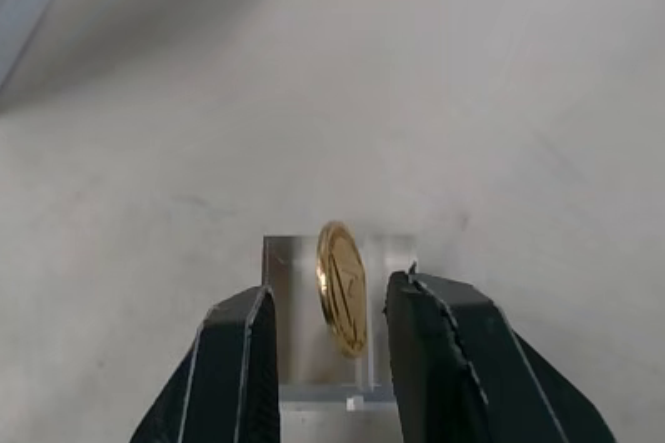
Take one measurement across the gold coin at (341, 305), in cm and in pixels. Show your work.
True span ≈ 2.2 cm
Edges: (341, 223), (341, 352)
Span in the image = 352 − 223 = 129 px
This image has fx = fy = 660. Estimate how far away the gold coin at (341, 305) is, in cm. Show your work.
Depth = focal length × true span ÷ span in the image = 660 × 2.2 ÷ 129 = 11.3 cm
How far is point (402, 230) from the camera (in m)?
0.14
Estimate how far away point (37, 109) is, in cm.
15.4
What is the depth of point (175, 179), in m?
0.14
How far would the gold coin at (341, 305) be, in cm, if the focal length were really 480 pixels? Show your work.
Depth = focal length × true span ÷ span in the image = 480 × 2.2 ÷ 129 = 8.2 cm
